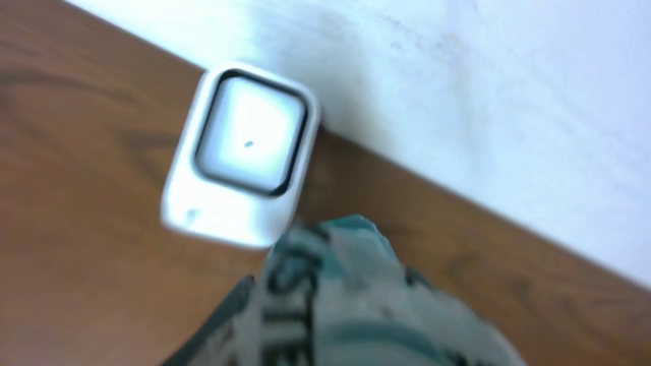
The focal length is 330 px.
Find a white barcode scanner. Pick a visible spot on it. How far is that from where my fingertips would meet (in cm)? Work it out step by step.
Where the fingertips would meet: pixel (321, 302), depth ≈ 9.5 cm
White barcode scanner: pixel (238, 169), depth ≈ 23.5 cm
Ahead = object depth - fingertip depth = 23.5 - 9.5 = 14.0 cm
Right of the fingertips ≈ -5.9 cm
Down from the fingertips ≈ -4.4 cm
Straight-line distance = sqrt(ahead^2 + right^2 + down^2) = sqrt(14.0^2 + (-5.9)^2 + (-4.4)^2) = 15.8 cm
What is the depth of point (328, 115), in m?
0.341
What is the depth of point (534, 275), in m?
0.383
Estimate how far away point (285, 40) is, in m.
0.279
